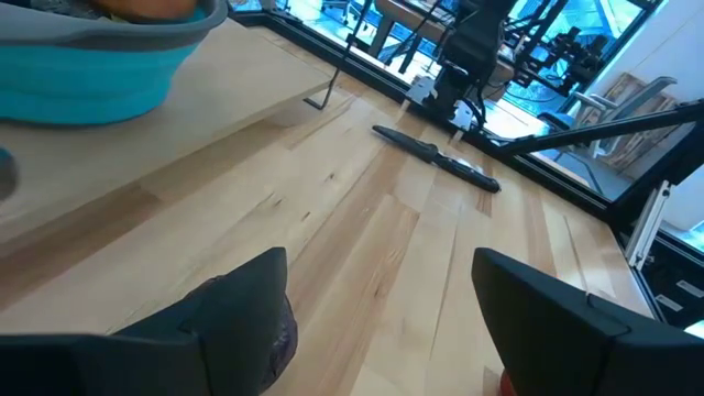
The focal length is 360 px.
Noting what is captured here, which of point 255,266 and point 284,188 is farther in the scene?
point 284,188

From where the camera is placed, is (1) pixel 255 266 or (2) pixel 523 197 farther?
(2) pixel 523 197

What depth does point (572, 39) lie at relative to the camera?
1956mm

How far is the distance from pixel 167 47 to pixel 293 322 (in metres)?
0.164

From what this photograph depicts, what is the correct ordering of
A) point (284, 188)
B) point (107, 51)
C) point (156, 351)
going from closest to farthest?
point (156, 351) < point (107, 51) < point (284, 188)

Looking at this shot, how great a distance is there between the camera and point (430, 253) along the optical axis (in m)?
0.348

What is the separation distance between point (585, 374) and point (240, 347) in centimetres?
6.5

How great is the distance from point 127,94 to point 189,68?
5.36 inches

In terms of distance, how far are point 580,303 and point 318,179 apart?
1.017 feet

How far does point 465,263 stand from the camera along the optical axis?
0.360m

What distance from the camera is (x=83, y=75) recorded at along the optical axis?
0.582 ft

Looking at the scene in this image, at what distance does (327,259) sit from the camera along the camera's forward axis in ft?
0.942

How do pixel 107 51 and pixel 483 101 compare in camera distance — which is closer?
pixel 107 51

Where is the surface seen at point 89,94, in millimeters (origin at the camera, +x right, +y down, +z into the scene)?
(-144, -59, 192)

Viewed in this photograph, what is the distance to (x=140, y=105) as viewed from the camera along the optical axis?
0.764 feet

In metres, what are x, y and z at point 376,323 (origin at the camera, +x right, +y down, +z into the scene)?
(0.016, 0.089, 0.259)

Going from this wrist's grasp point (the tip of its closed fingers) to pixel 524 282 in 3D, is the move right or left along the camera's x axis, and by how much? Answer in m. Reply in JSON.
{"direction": "right", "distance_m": 0.029}

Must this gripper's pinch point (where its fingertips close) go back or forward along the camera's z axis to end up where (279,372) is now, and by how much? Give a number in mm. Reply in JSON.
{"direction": "forward", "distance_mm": 68}

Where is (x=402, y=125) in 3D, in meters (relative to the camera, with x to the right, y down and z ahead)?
(0.076, -0.122, 0.571)

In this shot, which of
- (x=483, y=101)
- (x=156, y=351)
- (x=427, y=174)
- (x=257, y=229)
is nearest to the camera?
(x=156, y=351)

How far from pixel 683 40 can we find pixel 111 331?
4260mm

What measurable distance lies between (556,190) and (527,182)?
6.0cm

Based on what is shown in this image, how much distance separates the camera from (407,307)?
0.929 feet

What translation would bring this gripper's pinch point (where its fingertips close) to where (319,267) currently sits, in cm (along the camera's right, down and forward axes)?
(-3.7, 3.2, 16.7)

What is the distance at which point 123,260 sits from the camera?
0.218m

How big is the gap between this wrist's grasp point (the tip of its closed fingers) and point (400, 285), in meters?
0.198

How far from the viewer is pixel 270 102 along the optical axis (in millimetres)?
353
